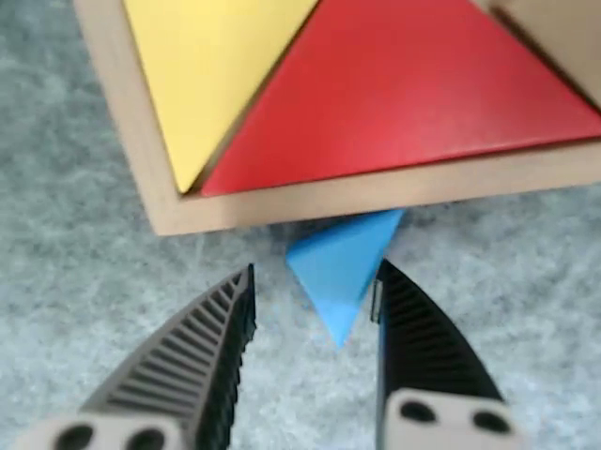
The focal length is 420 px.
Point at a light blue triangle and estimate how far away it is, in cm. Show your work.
Pixel: (345, 262)
Endpoints: (295, 243), (371, 278)
Size in pixels = √((371 - 295)² + (278 - 243)²) = 84 px
True size ≈ 2.4 cm
Distance = focal length · true size / size in pixels = 420 · 2.4 / 84 = 12.0 cm
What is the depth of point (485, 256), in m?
0.125
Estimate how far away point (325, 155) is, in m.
0.106
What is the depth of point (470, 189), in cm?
10.9
